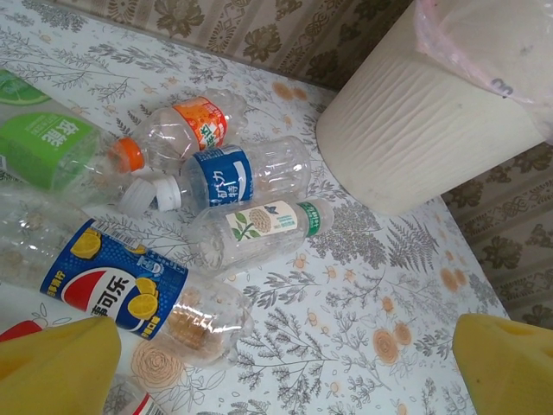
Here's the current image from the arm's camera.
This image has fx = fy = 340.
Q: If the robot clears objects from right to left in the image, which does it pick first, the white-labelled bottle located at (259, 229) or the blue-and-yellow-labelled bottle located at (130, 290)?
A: the white-labelled bottle
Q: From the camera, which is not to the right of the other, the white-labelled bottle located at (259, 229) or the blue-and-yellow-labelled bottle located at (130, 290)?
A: the blue-and-yellow-labelled bottle
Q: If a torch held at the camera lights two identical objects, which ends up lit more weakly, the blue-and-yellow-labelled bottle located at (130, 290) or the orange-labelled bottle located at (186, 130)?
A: the orange-labelled bottle
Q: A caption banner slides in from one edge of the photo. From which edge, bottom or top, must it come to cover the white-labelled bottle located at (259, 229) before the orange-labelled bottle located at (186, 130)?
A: bottom
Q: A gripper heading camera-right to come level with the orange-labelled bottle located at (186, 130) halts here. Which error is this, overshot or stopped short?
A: overshot
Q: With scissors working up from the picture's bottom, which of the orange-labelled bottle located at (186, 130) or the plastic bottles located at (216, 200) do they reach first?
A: the plastic bottles
